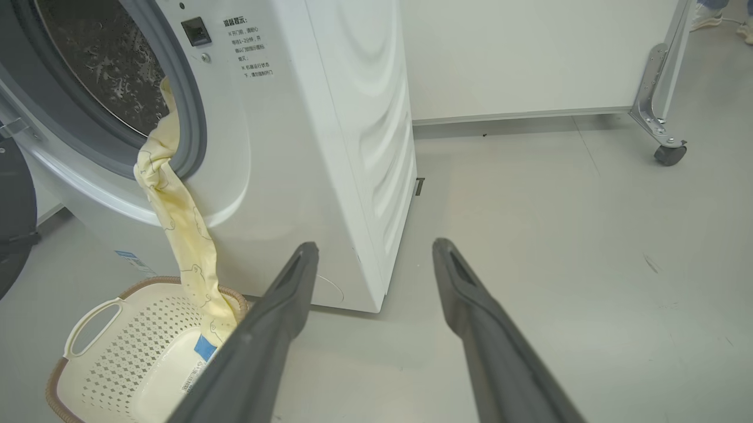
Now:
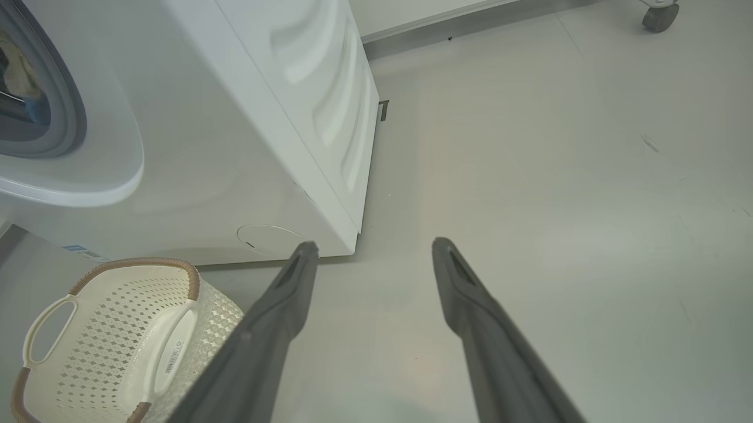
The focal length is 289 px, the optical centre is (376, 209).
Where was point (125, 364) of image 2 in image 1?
[143, 372]
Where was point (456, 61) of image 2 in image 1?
[487, 156]
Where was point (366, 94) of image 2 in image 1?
[409, 172]
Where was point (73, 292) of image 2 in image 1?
[122, 296]
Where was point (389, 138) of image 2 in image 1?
[421, 212]
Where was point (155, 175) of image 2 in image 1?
[243, 218]
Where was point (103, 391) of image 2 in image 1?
[120, 395]
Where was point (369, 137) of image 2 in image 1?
[405, 209]
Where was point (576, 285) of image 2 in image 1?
[575, 382]
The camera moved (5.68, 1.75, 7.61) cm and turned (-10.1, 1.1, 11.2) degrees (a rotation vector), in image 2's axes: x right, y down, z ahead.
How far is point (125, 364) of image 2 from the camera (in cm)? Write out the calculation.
Same point in image 1: (143, 372)
Lens distortion: too large to triangulate
Depth ≈ 48.5 cm
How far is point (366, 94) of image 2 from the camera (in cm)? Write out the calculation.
Same point in image 1: (409, 172)
Lens distortion: small
Corrected for the turn = (409, 172) rotated by (10.1, -1.1, -11.2) degrees = (391, 113)
Shift in x = 391 - 366 = 25 px
Pixels from centre = 391 - 376 = 15 px
Depth = (focal length * move right - pixels from centre * move ahead) / shift = (289 * 5.68 - 15 * 7.61) / 25 = (1641.52 - 114.15) / 25 = 1527.37 / 25 = 61.1 cm
